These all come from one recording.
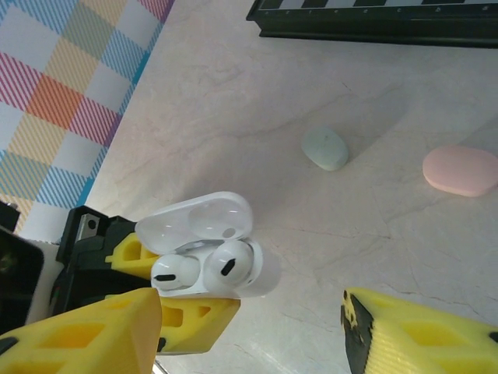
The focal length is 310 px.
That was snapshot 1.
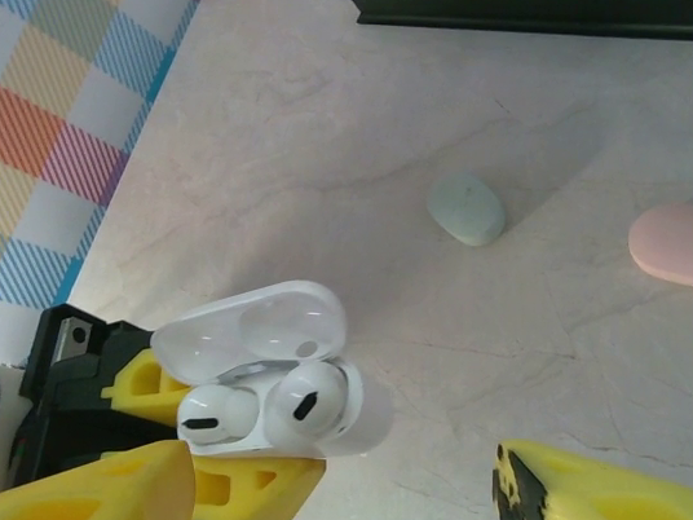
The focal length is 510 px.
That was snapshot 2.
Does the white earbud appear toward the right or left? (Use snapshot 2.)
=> Left.
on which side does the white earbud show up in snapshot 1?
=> Left.
